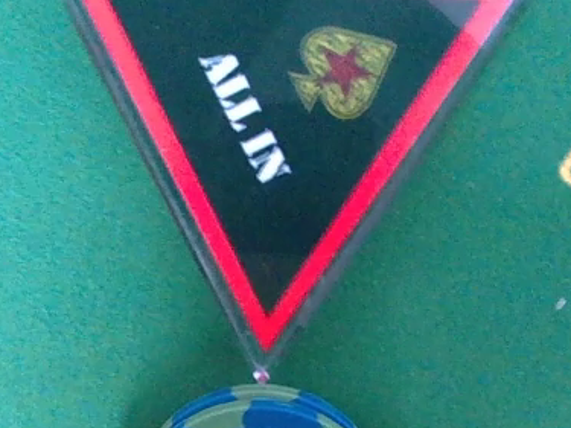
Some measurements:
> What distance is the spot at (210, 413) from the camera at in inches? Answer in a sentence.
The range from the camera to the spot at (210, 413) is 3.4 inches.
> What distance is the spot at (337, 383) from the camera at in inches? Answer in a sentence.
The range from the camera to the spot at (337, 383) is 3.7 inches.
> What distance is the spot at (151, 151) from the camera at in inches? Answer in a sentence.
The range from the camera to the spot at (151, 151) is 3.2 inches.
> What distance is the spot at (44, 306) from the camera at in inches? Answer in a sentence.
The range from the camera to the spot at (44, 306) is 3.7 inches.
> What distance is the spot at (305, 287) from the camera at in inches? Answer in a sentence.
The range from the camera to the spot at (305, 287) is 3.3 inches.
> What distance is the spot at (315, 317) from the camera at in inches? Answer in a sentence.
The range from the camera to the spot at (315, 317) is 3.7 inches.
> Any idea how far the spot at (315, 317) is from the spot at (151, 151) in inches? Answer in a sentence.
The spot at (315, 317) and the spot at (151, 151) are 1.4 inches apart.
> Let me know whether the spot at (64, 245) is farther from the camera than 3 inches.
yes
